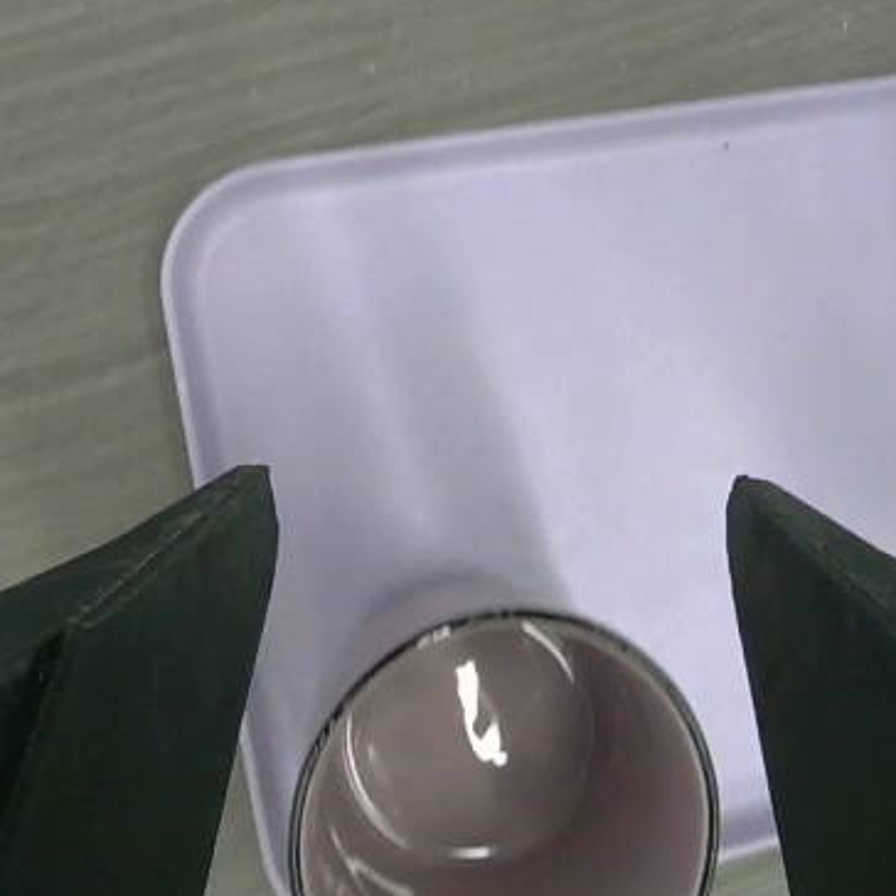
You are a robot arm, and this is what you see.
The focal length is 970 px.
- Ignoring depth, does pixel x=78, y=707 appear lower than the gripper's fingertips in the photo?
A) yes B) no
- A
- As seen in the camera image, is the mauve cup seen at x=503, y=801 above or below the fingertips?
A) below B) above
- A
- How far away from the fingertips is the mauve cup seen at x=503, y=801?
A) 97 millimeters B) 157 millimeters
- B
